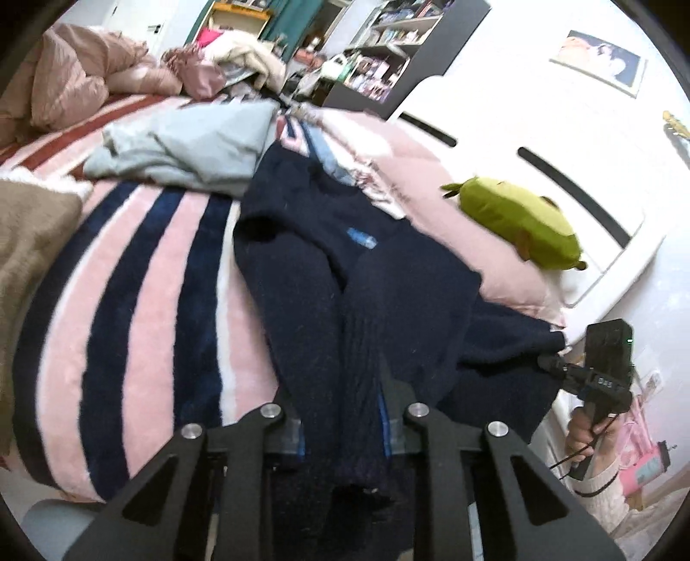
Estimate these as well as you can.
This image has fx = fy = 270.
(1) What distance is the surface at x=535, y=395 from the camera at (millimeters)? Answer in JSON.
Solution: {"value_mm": 195}
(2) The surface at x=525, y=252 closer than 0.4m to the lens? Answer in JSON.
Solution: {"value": false}
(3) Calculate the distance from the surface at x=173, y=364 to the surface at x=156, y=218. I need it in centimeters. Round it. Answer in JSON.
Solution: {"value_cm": 18}
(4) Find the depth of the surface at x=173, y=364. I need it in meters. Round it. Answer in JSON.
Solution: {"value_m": 0.15}
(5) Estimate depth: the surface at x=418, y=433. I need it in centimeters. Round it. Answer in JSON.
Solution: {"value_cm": 7}
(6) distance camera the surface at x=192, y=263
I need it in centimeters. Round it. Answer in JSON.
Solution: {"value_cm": 22}
